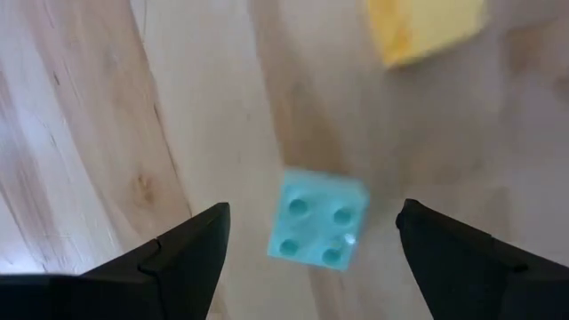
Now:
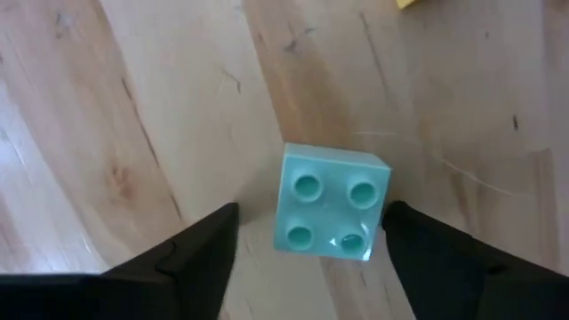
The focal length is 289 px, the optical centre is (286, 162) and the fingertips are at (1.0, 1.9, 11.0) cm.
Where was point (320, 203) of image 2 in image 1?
[308, 221]
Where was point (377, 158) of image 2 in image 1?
[357, 188]
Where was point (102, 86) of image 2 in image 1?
[137, 110]
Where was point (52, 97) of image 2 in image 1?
[95, 114]
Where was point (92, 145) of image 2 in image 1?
[124, 156]
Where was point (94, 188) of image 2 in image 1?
[122, 191]
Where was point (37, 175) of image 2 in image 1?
[76, 177]
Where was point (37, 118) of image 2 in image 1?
[81, 130]
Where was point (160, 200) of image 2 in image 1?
[176, 206]
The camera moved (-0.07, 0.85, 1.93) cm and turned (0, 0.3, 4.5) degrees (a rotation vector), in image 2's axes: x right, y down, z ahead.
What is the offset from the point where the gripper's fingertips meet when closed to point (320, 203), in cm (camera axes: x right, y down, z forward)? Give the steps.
Match in image 1: (308, 221)
Lens distortion: small
With the camera's turn undone = (308, 221) rotated by (0, -0.3, -4.5) degrees = (311, 219)
Parallax in y = 219 − 203 = 16 px
Pixels from centre = 219 − 162 = 57 px
Depth = (focal length × move down − pixels from centre × move ahead) ÷ parallax = (289 × 0.85 − 57 × 1.93) ÷ 16 = (245.65 − 110.01) ÷ 16 = 135.64 ÷ 16 = 8.5 cm
Right of the camera = (x − centre x) × depth ÷ focal length = (320 − 286) × 8.5 ÷ 289 = 1.0 cm
Down from the camera = (y − centre y) × depth ÷ focal length = (203 − 162) × 8.5 ÷ 289 = 1.2 cm
Offset = (right, down, depth) − fingertips = (1.0, 1.2, 8.5) − (1.0, 1.9, 11.0) = (0.0, -0.7, -2.5) cm
Between the fingers? maybe
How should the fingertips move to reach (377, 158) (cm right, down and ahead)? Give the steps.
Match in image 1: (357, 188)
Lens distortion: small
With the camera's turn undone = (357, 188) rotated by (0, -0.3, -4.5) degrees = (357, 182)
Parallax in y = 182 − 158 = 24 px
Pixels from centre = 182 − 162 = 20 px
Depth = (focal length × move down − pixels from centre × move ahead) ÷ parallax = (289 × 0.85 − 20 × 1.93) ÷ 24 = (245.65 − 38.6) ÷ 24 = 207.05 ÷ 24 = 8.6 cm
Right of the camera = (x − centre x) × depth ÷ focal length = (377 − 286) × 8.6 ÷ 289 = 2.7 cm
Down from the camera = (y − centre y) × depth ÷ focal length = (158 − 162) × 8.6 ÷ 289 = -0.1 cm
Offset = (right, down, depth) − fingertips = (2.7, -0.1, 8.6) − (1.0, 1.9, 11.0) = (1.7, -2.0, -2.4) cm
Between the fingers? no
